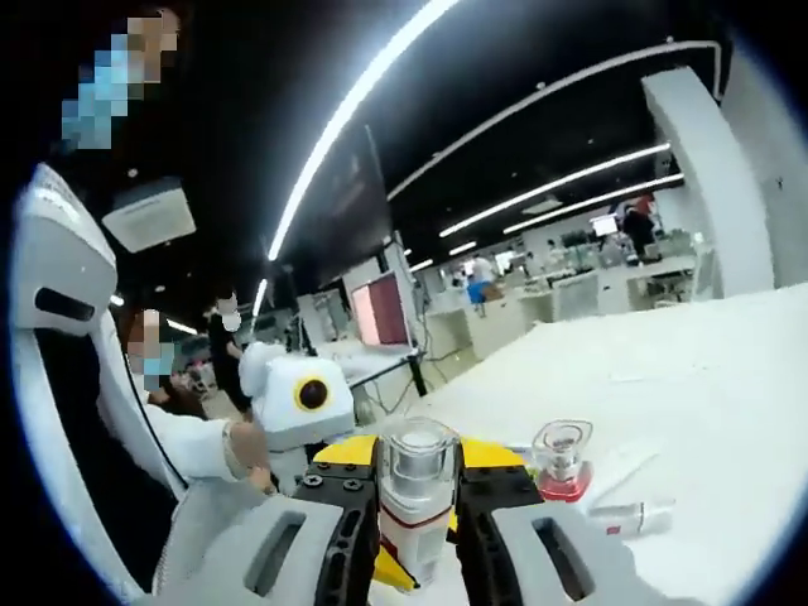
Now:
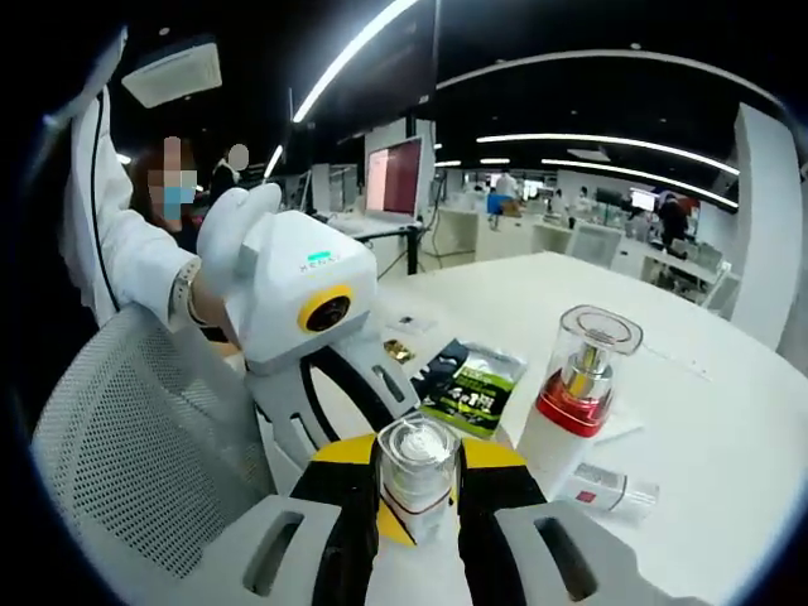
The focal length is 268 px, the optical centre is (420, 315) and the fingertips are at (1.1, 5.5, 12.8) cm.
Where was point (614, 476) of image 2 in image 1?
[630, 507]
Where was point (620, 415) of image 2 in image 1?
[632, 455]
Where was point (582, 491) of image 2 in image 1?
[608, 528]
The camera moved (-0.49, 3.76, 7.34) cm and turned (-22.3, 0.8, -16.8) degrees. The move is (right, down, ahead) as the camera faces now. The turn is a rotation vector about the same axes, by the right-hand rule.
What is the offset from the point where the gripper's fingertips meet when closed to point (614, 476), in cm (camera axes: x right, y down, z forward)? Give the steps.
In image 1: (630, 507)
Lens distortion: too large to triangulate
Depth by eye ≈ 14.6 cm
Right of the camera ≈ 15.9 cm
Down from the camera ≈ 13.2 cm
From the fingertips = (right, down, depth) - fingertips = (15.9, 13.2, 14.6) - (1.1, 5.5, 12.8) = (14.8, 7.7, 1.8) cm
Between the fingers? no
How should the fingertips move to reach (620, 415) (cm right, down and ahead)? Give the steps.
In image 1: (632, 455)
Lens distortion: large, but it mostly cancels out here
Corrected for the turn = (632, 455) rotated by (22.3, -0.8, 16.8) degrees = (569, 385)
Disparity in x = 569 - 620 = -51 px
Pixels from centre = 569 - 420 = 149 px
Depth = (focal length · move right - pixels from centre · move ahead) / disparity = (268 · (-0.49) - 149 · 7.34) / (-51) = (-131.32 - 1093.66) / (-51) = -1224.98 / (-51) = 24.0 cm
Right of the camera ≈ 24.2 cm
Down from the camera ≈ 12.2 cm
From the fingertips = (right, down, depth) - fingertips = (24.2, 12.2, 24.0) - (1.1, 5.5, 12.8) = (23.1, 6.7, 11.2) cm
Between the fingers? no
